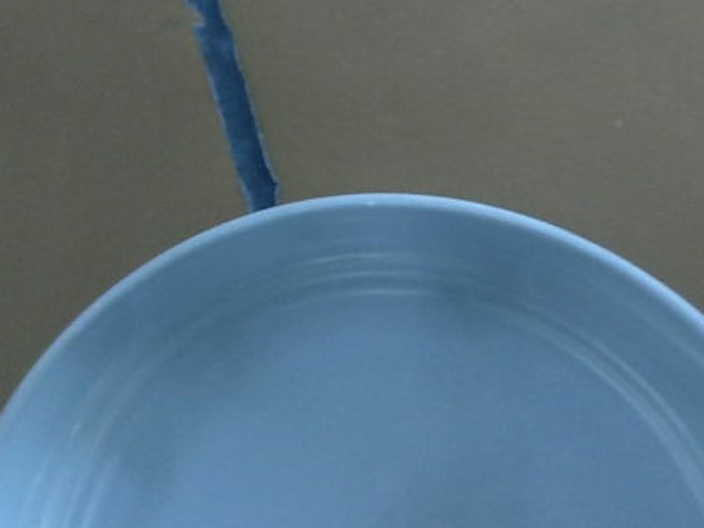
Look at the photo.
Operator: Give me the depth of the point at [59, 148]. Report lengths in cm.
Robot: approximately 21.8 cm
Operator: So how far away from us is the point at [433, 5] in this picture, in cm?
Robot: approximately 19.7 cm
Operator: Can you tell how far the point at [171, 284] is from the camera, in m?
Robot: approximately 0.182 m
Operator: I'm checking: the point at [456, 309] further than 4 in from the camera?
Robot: yes
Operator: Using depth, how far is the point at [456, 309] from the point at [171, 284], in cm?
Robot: approximately 6.7 cm
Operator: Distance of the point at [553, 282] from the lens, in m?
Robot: approximately 0.171 m
